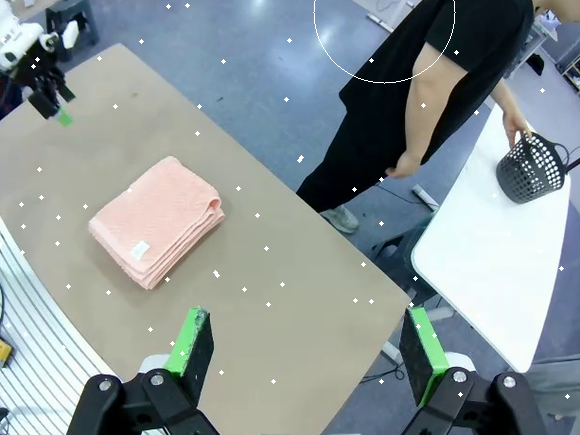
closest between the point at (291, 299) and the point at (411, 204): point at (291, 299)
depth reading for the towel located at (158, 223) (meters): 0.69
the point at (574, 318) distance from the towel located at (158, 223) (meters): 3.18
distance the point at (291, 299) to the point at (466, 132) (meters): 2.56
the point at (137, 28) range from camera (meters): 2.11
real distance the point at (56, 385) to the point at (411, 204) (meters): 2.07
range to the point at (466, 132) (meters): 2.60
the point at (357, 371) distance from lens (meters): 0.72
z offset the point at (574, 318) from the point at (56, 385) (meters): 1.48
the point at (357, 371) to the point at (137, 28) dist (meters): 2.59
